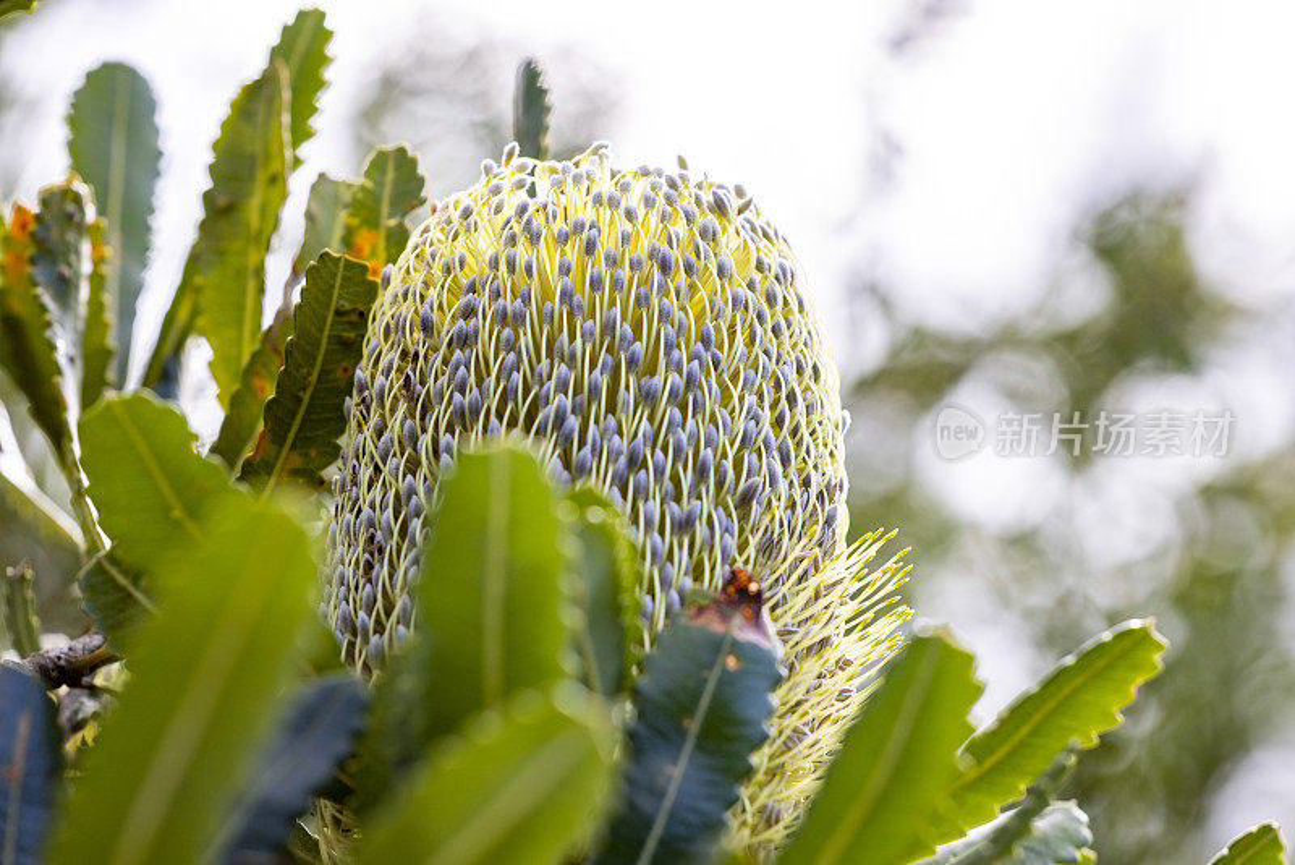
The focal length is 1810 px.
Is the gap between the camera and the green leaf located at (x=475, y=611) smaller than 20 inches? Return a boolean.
true

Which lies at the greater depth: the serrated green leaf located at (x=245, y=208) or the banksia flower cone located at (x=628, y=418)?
serrated green leaf

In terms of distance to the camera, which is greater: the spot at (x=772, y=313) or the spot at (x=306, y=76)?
spot at (x=306, y=76)

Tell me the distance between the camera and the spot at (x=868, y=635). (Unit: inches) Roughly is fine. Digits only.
12

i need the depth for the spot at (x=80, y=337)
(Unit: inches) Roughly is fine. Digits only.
14

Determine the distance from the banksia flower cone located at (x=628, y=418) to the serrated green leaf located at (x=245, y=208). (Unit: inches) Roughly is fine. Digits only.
5

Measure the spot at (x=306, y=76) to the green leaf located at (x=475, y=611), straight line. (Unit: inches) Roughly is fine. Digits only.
8

